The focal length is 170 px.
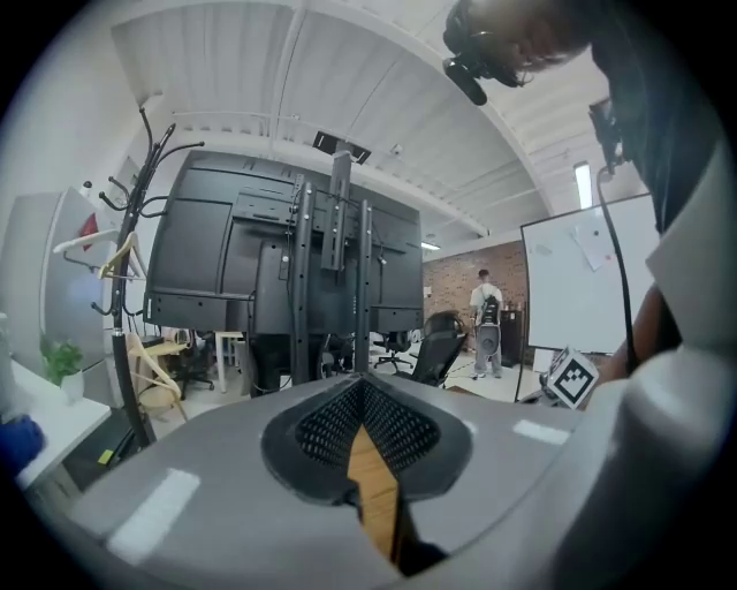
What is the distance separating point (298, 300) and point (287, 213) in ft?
0.928

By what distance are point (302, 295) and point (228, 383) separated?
229.3cm

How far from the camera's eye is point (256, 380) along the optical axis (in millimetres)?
890

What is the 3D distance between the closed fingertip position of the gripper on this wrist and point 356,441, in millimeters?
437

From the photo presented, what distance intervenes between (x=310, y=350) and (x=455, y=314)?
90.8 centimetres

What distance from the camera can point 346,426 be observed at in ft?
0.302

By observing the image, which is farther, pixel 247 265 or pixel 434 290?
pixel 434 290

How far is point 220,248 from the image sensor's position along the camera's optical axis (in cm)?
46.0

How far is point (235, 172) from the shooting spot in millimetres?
481

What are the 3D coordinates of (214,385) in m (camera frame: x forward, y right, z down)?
(1.559, -1.839, 1.123)

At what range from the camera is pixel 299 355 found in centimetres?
44.5

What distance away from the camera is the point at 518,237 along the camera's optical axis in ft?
9.857

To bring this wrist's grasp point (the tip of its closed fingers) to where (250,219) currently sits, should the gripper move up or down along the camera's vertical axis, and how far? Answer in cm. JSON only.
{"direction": "up", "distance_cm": 27.5}

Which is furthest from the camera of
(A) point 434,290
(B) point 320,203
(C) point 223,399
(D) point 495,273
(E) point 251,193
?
(A) point 434,290

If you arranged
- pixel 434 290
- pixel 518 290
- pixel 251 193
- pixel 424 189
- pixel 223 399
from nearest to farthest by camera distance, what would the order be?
1. pixel 251 193
2. pixel 223 399
3. pixel 424 189
4. pixel 518 290
5. pixel 434 290

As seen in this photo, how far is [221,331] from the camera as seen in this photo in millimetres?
426

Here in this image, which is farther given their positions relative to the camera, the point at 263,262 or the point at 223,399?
the point at 223,399

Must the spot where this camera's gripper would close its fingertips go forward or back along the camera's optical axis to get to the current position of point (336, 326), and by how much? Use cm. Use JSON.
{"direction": "forward", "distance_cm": 49.4}

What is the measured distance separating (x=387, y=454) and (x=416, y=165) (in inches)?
107.87

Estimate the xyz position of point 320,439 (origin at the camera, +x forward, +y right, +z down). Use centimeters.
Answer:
(7.0, -2.3, 7.4)

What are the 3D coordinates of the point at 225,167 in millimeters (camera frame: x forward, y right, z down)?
(462, -537, -480)

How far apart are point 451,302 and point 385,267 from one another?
415.7 cm

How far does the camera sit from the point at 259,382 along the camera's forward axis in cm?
90.3

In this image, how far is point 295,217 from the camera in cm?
50.6

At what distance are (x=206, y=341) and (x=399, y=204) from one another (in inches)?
106.83

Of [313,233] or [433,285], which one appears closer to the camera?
[313,233]

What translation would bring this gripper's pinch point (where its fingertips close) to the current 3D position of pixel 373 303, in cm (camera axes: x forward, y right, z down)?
(61.8, 2.4, -1.0)
